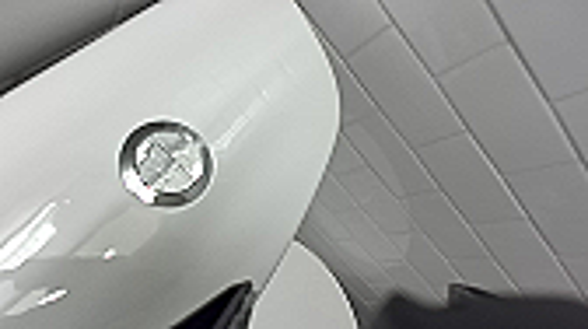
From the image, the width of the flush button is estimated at 0.056 metres.
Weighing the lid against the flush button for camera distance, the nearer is the flush button.
